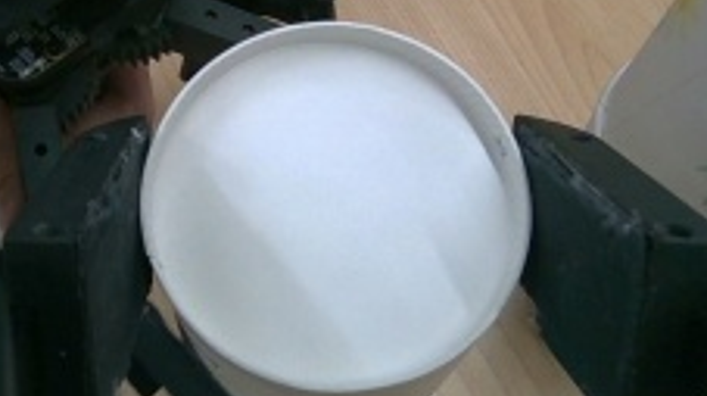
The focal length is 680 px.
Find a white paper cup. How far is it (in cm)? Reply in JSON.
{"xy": [337, 226], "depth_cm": 8.5}
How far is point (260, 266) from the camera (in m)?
0.083
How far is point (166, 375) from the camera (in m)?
0.147
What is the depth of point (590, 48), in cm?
30.0
